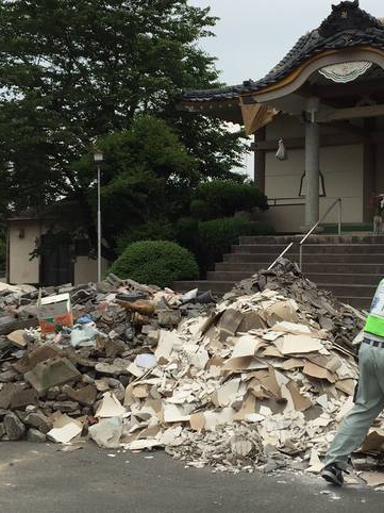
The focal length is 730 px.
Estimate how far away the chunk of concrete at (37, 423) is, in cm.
662.9
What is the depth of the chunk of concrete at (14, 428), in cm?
655.5
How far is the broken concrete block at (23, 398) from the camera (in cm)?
681.6
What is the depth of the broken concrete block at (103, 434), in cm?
643.0
